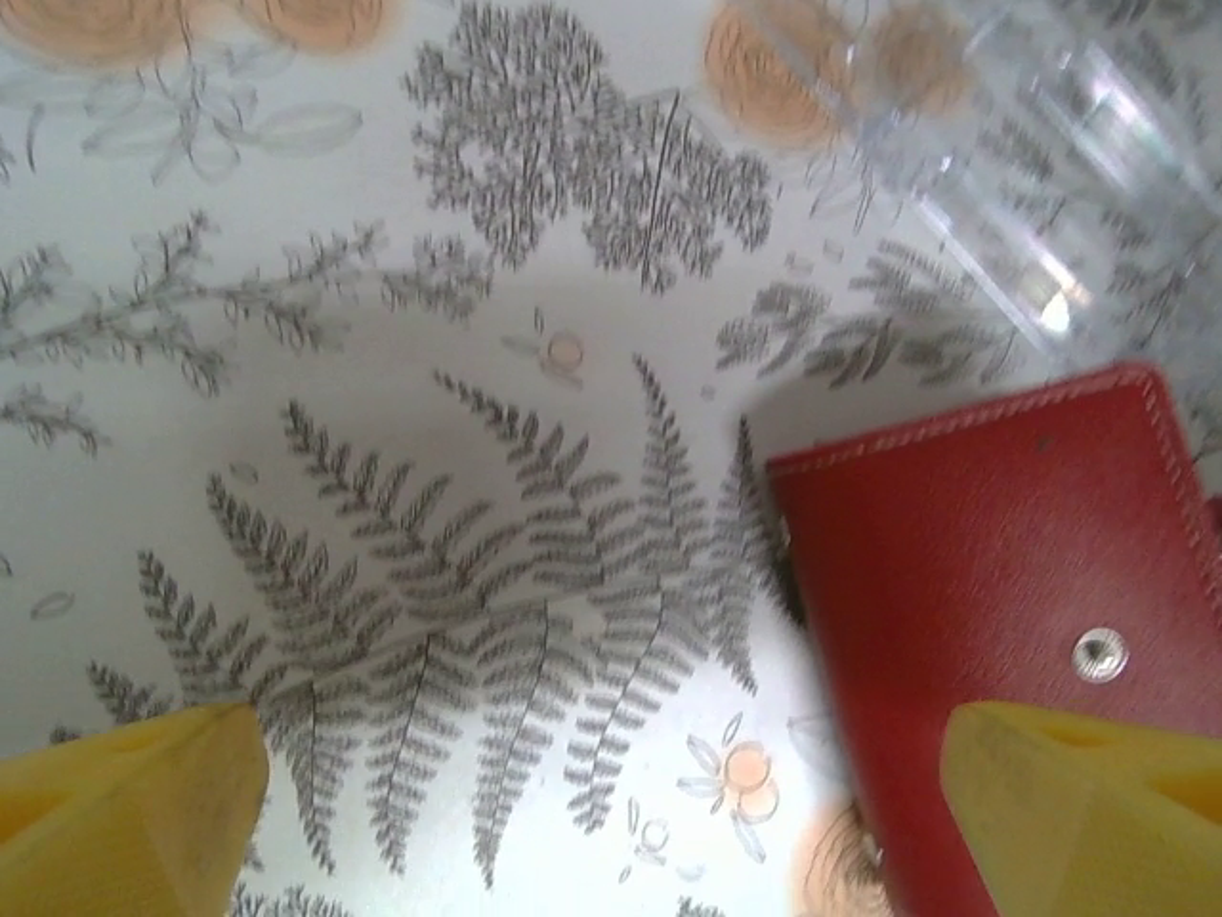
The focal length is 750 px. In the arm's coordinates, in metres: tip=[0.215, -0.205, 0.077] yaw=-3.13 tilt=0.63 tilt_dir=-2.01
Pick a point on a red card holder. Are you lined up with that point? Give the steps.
Red card holder: pixel (982, 535)
Where the gripper would land if it went straight down: (538, 660)
Offset right in the picture ~ 0.081 m
Offset up in the picture ~ 0.024 m
Picture right, in the arm's axes = (cos(yaw), sin(yaw)) = (cos(-3.13), sin(-3.13)) = (-1.000, -0.012)
Picture up, in the arm's axes = (-sin(yaw), cos(yaw)) = (0.012, -1.000)
Move = offset right * picture right + offset up * picture up = 0.081 * (-1.000, -0.012) + 0.024 * (0.012, -1.000) = (-0.081, -0.025) m
Goal = tip + move = (0.215, -0.205) + (-0.081, -0.025) = (0.134, -0.230) m
Length of the move = sqrt((-0.081)**2 + (-0.025)**2) = 0.085 m
Lined up (within 0.02 m)? 0.085 >= 0.02, so no
